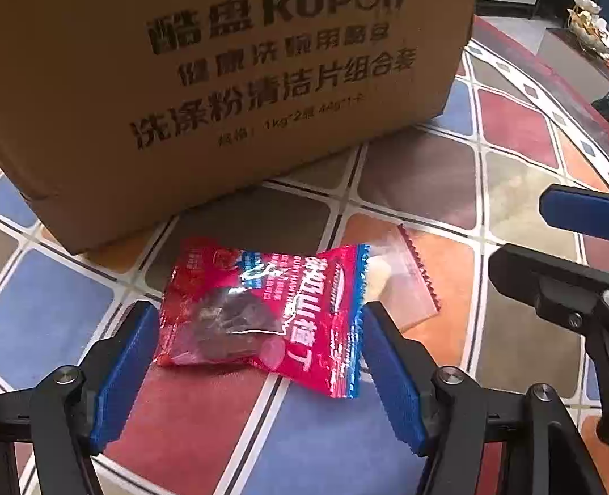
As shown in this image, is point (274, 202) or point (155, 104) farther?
point (274, 202)

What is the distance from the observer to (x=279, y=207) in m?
0.167

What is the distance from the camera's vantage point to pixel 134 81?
3.60 inches

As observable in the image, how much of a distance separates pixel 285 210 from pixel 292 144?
3.1 cm

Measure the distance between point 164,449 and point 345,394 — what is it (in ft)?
0.233

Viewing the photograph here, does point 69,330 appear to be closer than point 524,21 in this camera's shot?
Yes

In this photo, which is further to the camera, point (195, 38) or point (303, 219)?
point (303, 219)

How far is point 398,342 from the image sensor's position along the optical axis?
9.5cm

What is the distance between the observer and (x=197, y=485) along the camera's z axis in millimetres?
103

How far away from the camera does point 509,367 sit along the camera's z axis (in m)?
0.131

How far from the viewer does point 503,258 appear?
101 millimetres

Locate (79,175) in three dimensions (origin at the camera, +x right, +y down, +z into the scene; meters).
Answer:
(-0.082, -0.025, 0.107)

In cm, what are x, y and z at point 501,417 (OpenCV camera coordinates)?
(5.0, 4.2, 6.9)

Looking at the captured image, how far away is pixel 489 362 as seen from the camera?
0.133 meters

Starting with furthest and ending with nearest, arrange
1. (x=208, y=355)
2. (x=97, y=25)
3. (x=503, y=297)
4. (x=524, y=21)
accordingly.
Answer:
(x=524, y=21) → (x=503, y=297) → (x=208, y=355) → (x=97, y=25)

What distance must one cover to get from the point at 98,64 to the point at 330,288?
0.344 feet

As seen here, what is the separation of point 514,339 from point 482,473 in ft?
0.202

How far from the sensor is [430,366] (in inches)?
3.34

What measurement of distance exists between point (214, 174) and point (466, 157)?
0.149 metres

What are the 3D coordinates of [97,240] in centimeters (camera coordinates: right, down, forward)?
(-9.4, -0.2, 13.8)

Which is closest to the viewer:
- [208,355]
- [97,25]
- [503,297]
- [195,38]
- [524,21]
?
[97,25]

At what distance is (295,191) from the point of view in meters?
0.172

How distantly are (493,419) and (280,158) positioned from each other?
0.137 metres
